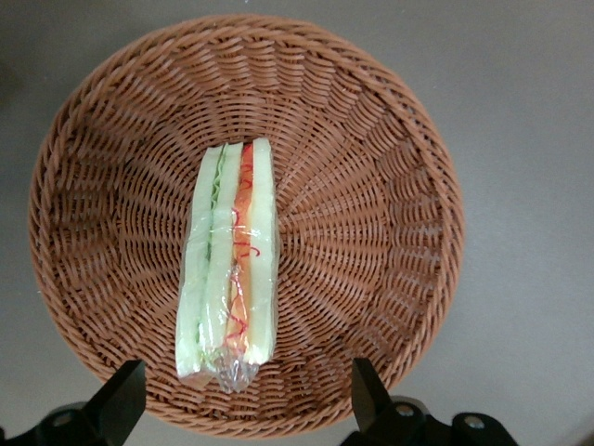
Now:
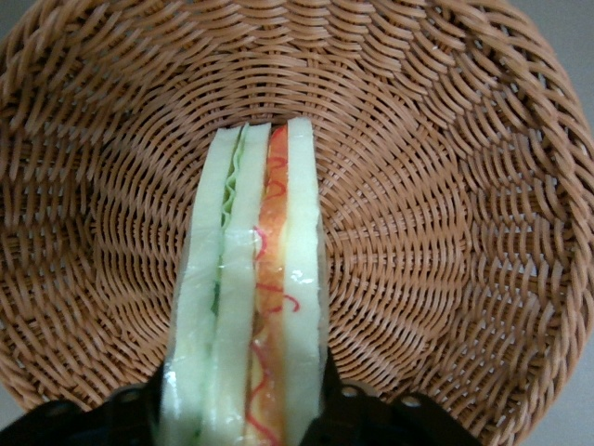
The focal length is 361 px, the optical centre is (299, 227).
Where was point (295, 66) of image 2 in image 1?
[258, 103]
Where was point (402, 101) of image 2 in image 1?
[332, 123]
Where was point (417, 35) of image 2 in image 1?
[332, 82]
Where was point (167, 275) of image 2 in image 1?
[174, 255]
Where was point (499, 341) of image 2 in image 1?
[410, 284]
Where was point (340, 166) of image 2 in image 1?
[292, 169]
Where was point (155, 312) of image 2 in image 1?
[166, 284]
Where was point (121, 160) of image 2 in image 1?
[138, 173]
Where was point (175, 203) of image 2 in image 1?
[179, 202]
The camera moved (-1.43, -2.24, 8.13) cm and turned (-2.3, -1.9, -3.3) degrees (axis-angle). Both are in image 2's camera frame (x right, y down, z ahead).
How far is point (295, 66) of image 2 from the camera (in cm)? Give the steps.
Match in image 1: (258, 103)
Lens distortion: small
Corrected for the turn = (258, 103) rotated by (2.3, 1.9, 3.3) degrees = (277, 85)
Disparity in y = 85 - 66 = 19 px
Pixels from centre = 85 - 227 = -142 px
Depth = (focal length * move down - pixels from centre * move ahead) / disparity = (361 * (-2.24) - (-142) * 8.13) / 19 = (-808.64 - (-1154.46)) / 19 = 345.82 / 19 = 18.2 cm
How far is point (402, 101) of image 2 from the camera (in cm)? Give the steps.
Match in image 1: (332, 123)
Lens distortion: small
Corrected for the turn = (332, 123) rotated by (2.3, 1.9, 3.3) degrees = (351, 109)
Disparity in x = 351 - 402 = -51 px
Pixels from centre = 351 - 299 = 52 px
Depth = (focal length * move right - pixels from centre * move ahead) / disparity = (361 * (-1.43) - 52 * 8.13) / (-51) = (-516.23 - 422.76) / (-51) = -938.99 / (-51) = 18.4 cm
